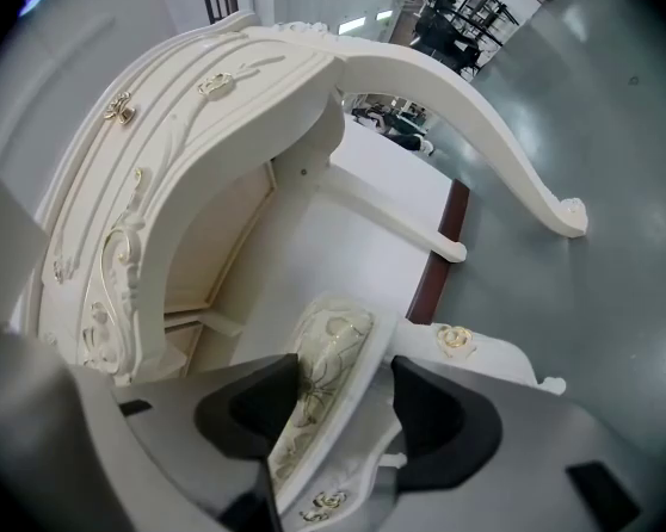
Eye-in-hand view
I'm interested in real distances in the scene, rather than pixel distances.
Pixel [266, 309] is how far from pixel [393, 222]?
43.4 centimetres.

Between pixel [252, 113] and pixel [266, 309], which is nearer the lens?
Pixel [252, 113].

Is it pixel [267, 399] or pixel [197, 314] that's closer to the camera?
Pixel [267, 399].

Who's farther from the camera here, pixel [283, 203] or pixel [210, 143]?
Pixel [283, 203].

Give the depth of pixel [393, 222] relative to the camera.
51.4 centimetres.

